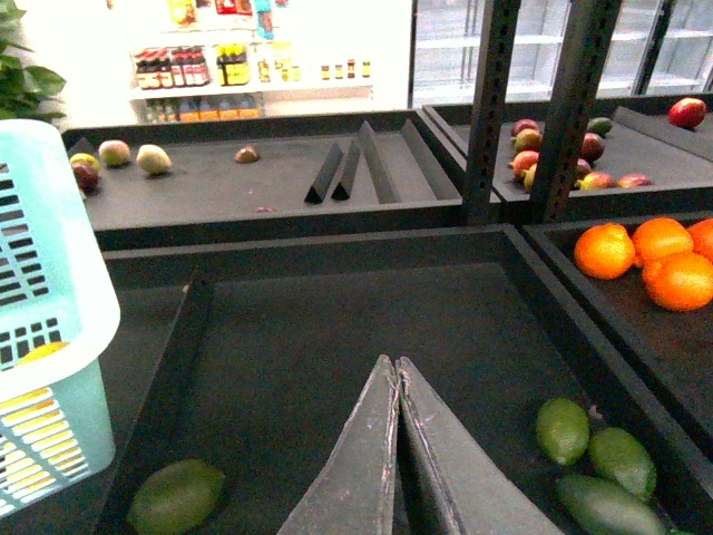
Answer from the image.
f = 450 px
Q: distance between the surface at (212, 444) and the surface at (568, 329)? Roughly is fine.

51 centimetres

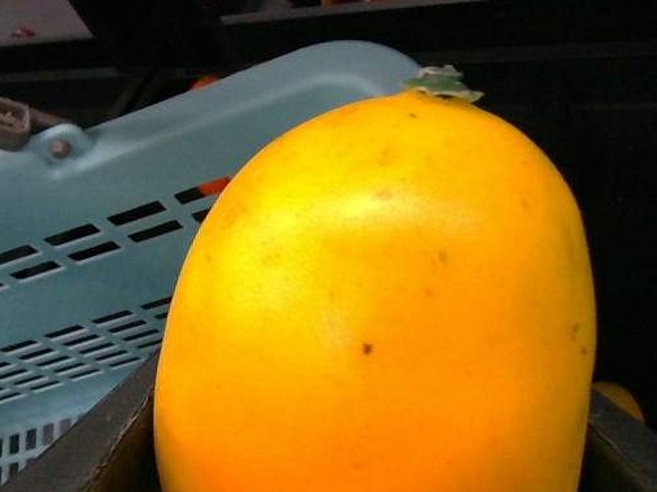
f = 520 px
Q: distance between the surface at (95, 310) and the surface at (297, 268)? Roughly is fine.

23 centimetres

